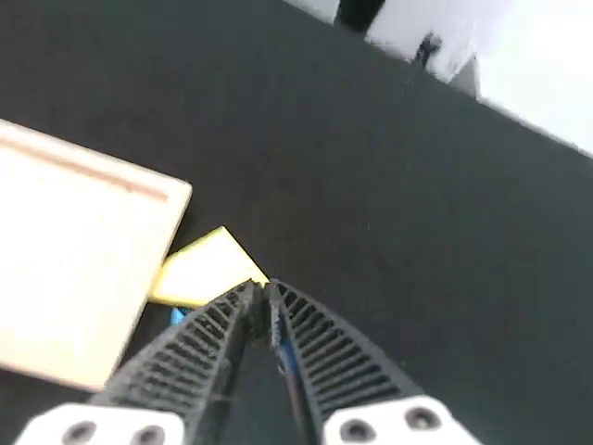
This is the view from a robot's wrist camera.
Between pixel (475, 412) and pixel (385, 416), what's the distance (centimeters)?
22.2
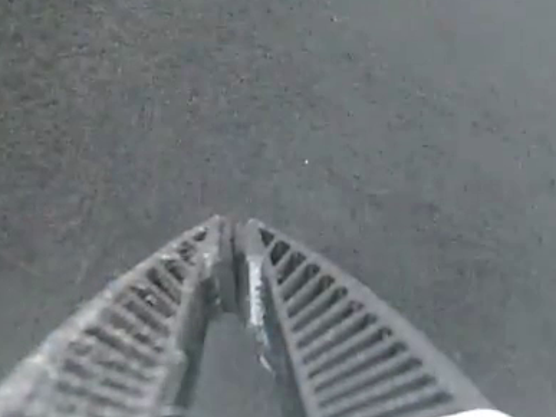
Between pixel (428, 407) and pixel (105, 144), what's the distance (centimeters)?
12.9
